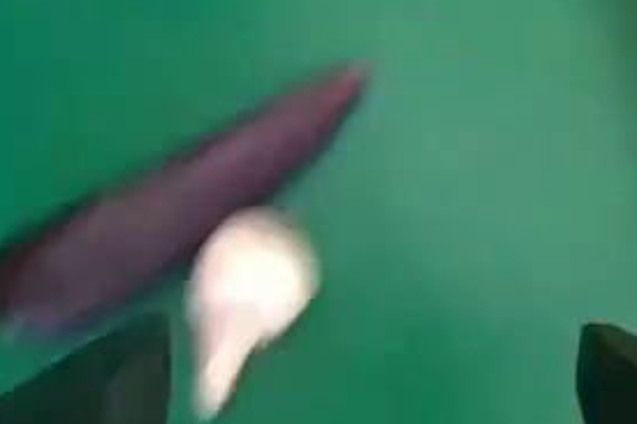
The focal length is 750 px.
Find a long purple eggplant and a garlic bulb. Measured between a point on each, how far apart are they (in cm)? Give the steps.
Long purple eggplant: pixel (75, 265), depth ≈ 25.3 cm
Garlic bulb: pixel (255, 274), depth ≈ 25.0 cm
Gap in the image plane ≈ 6.1 cm
Depth gap = 25.3 − 25.0 = 0.3 cm
Straight-line distance = √(gap in the image plane² + depth gap²) = √(6.1² + 0.3²) = 6.1 cm
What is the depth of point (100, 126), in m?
0.296
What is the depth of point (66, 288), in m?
0.254
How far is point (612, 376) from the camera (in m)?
0.097
